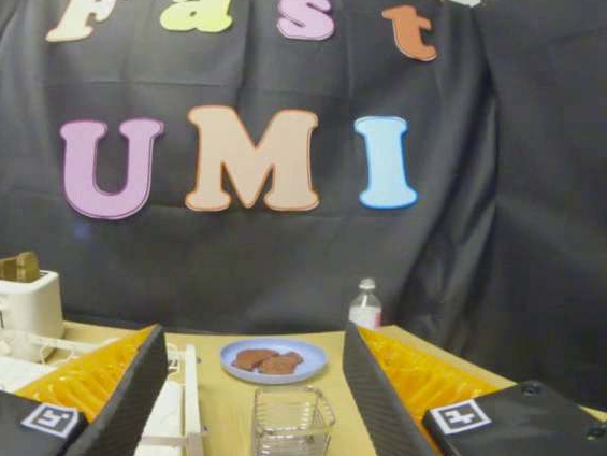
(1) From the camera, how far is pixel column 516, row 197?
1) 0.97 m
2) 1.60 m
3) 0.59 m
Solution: 1
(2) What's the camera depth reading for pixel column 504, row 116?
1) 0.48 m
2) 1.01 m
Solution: 2
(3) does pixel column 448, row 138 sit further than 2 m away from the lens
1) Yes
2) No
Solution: 2
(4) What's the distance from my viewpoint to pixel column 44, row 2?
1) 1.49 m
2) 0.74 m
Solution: 2
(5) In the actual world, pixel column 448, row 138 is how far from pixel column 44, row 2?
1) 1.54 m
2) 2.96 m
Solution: 1
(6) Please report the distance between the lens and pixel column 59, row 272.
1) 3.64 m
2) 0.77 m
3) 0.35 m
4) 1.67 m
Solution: 2
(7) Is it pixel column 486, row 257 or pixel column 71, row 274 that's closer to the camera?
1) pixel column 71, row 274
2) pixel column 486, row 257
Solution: 1
